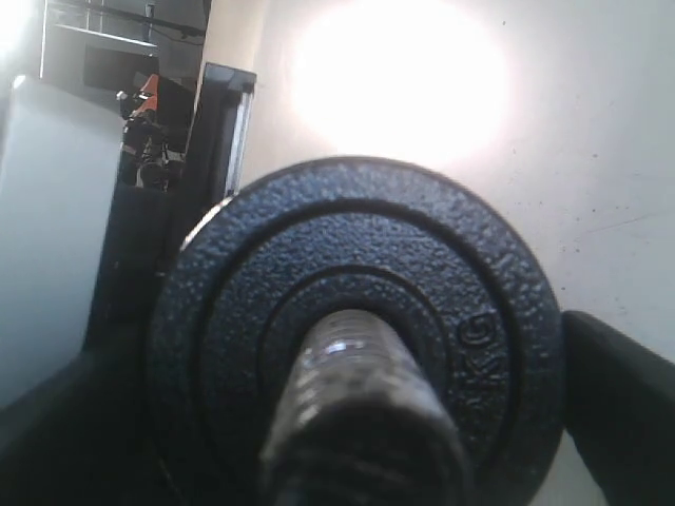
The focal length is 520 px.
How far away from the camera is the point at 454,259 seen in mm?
95

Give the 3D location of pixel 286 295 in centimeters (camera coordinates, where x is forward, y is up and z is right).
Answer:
(9.4, -1.2, -0.9)

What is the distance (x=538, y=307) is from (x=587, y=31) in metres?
0.18

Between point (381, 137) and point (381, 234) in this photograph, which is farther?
point (381, 137)

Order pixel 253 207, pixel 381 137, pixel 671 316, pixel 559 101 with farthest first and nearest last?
pixel 381 137 → pixel 559 101 → pixel 671 316 → pixel 253 207

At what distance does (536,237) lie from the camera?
234mm

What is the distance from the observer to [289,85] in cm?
69.1

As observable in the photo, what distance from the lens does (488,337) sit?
9.5 cm

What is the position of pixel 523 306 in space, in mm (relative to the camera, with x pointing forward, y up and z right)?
(95, -14, 34)

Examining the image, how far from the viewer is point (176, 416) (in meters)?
0.10

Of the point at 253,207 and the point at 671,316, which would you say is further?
the point at 671,316

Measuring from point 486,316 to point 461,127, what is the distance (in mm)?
226

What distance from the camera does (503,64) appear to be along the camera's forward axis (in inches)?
10.95

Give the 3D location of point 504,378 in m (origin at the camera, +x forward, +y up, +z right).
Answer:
(0.096, -0.028, 0.031)

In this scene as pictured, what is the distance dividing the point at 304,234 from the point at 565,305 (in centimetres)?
15.8

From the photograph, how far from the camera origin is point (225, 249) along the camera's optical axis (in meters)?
0.09

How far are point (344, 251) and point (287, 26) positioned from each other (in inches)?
28.54

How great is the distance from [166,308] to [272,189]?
2.8 centimetres

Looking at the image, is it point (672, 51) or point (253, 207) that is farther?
point (672, 51)

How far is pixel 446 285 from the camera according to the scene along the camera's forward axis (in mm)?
95

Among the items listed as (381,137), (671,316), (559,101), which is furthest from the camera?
(381,137)

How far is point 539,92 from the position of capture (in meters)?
0.25

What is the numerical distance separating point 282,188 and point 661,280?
0.15 meters
